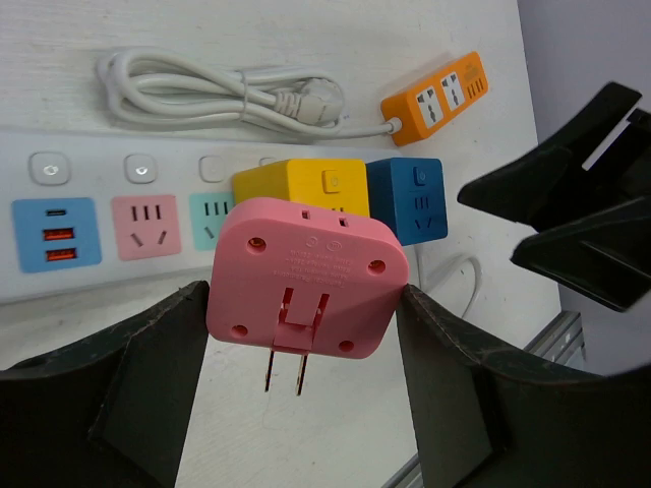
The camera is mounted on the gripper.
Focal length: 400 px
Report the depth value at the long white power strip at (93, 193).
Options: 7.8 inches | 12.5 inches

7.8 inches

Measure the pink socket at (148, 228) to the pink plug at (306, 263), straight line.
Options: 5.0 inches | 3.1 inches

5.0 inches

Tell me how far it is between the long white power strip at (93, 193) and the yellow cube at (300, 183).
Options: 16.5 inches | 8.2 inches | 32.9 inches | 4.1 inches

4.1 inches

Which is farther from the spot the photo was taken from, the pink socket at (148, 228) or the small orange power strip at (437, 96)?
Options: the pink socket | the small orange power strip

the small orange power strip

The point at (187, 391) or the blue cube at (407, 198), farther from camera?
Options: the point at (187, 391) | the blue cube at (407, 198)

the blue cube at (407, 198)

